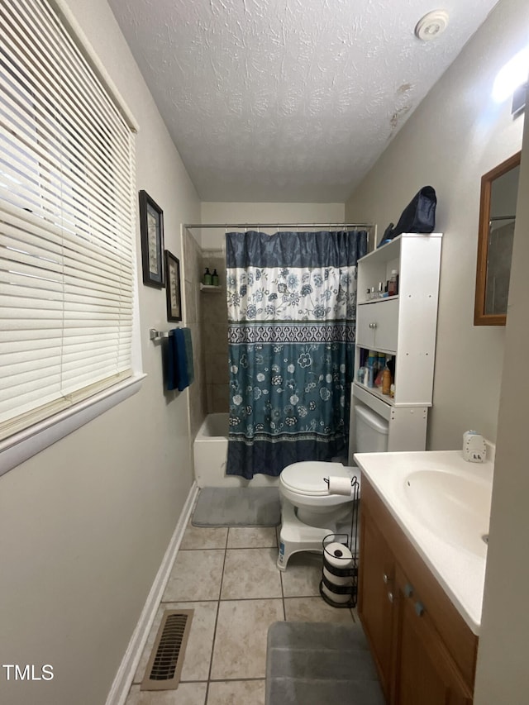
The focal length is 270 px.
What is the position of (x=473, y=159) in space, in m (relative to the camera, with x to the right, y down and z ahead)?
(0.81, -0.75, 1.05)

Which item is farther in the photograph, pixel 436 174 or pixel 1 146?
pixel 436 174

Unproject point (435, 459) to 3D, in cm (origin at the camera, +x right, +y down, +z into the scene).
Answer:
(64, 40, 102)

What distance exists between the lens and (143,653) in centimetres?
110

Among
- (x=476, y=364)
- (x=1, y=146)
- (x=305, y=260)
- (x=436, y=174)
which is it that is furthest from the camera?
(x=305, y=260)

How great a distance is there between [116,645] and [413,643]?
0.98 metres

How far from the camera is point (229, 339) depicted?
80.4 inches

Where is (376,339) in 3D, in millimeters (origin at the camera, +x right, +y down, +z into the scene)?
(634, -75, 1531)

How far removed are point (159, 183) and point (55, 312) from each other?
3.56 feet

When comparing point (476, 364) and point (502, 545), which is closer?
point (502, 545)

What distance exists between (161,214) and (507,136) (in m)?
1.45

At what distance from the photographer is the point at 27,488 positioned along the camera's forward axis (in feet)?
1.98

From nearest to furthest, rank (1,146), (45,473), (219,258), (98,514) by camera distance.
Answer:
(1,146) → (45,473) → (98,514) → (219,258)

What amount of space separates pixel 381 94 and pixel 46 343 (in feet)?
5.71

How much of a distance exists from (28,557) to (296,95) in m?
1.94

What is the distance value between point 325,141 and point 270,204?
3.09 ft

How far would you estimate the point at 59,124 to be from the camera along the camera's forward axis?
2.29 ft

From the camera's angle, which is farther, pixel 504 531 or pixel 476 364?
pixel 476 364

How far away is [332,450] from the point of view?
7.04 feet

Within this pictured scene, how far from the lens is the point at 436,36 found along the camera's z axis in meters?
1.03

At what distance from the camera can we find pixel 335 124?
1479 millimetres

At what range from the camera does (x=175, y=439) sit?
168 cm

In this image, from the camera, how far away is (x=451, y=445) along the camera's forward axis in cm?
120
